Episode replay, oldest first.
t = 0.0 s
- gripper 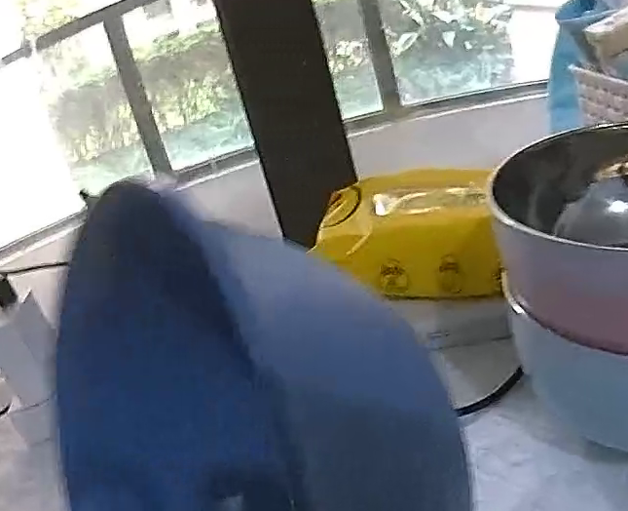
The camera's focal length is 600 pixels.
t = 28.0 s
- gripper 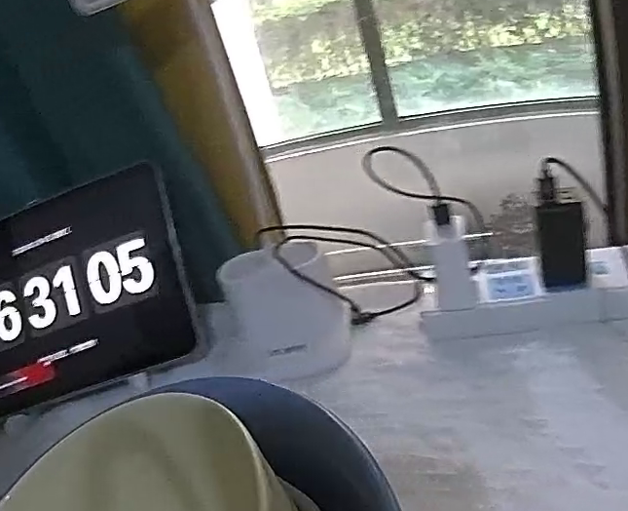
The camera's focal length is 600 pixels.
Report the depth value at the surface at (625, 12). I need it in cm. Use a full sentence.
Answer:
By my estimate, the surface at (625, 12) is 46.2 centimeters from the camera.
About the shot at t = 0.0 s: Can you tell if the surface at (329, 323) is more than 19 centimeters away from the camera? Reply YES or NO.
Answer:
NO.
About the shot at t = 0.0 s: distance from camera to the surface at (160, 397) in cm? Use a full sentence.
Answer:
The camera's distance to the surface at (160, 397) comes out to 16.7 centimeters.
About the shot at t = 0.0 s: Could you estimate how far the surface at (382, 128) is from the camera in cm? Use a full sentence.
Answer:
The surface at (382, 128) lies at roughly 184.3 centimeters from the camera.
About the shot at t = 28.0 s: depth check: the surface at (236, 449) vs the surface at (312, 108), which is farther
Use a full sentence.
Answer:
Between the surface at (236, 449) and the surface at (312, 108), the one lying at greater depth is the surface at (312, 108).
